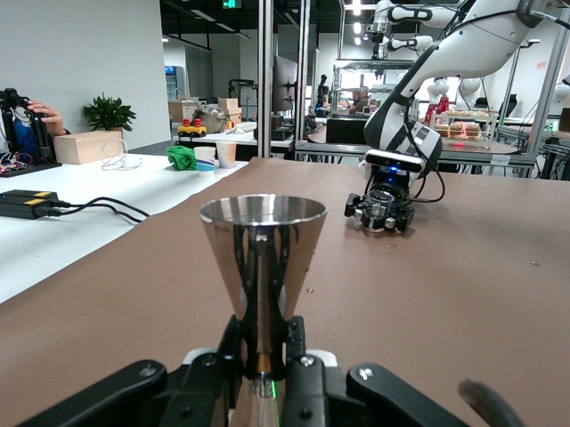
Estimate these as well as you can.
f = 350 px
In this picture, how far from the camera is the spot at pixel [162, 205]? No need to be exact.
Its depth is about 78 centimeters.

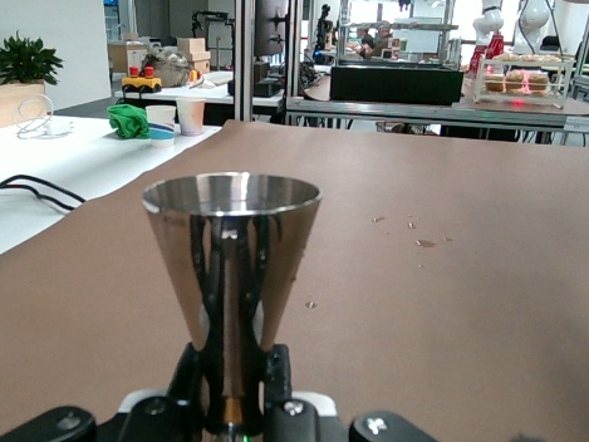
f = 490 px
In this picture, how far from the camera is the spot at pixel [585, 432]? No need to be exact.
Its depth is about 33 centimeters.

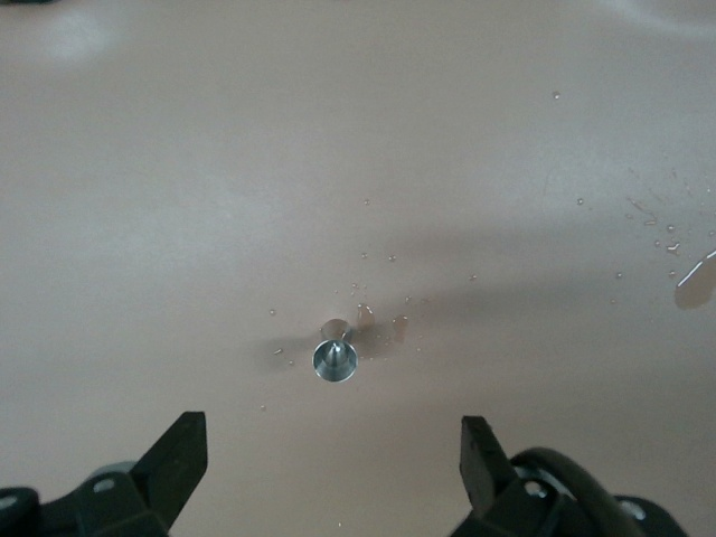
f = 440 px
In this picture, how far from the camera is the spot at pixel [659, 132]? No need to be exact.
Its depth is about 58 centimeters.

